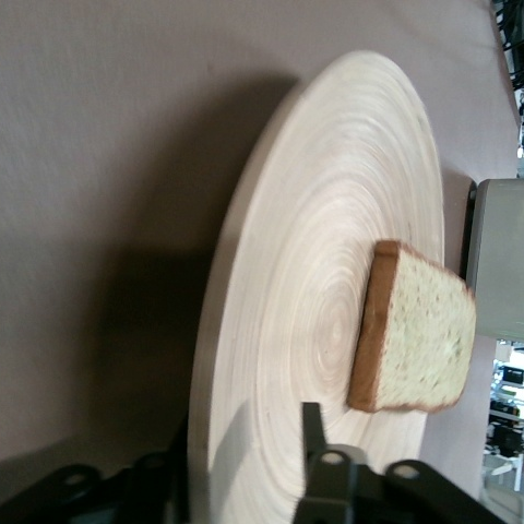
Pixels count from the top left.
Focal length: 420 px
what's the forward distance to the bread from the fingertips along the gripper's pointing direction 5.8 inches.
Up-down offset from the TCP line to the bread, per the wrist camera? 0.2 inches up.
In this wrist-cam shot, is the bread on the left or the right side of the fingers? Right.
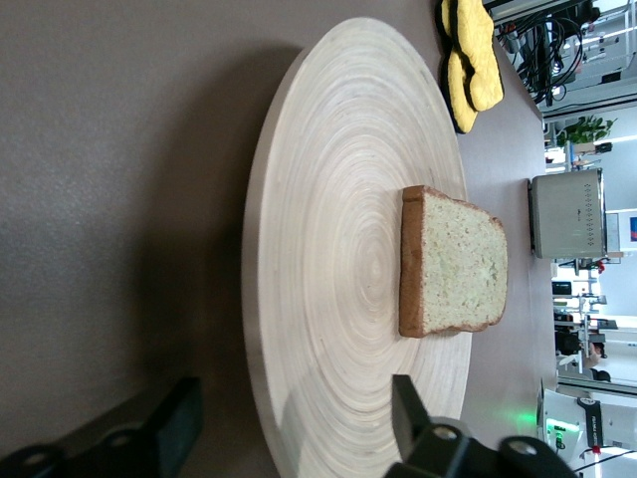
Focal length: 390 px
what's the forward distance to the dark crust near (410, 309) from the fingertips along the gripper's pointing direction 5.0 inches.
Up-down offset from the TCP line to the bread near (452, 243), per the wrist camera? 1.9 inches up.
In this wrist-cam shot, is the dark crust near (410, 309) on the left or the right side of the fingers? Right.
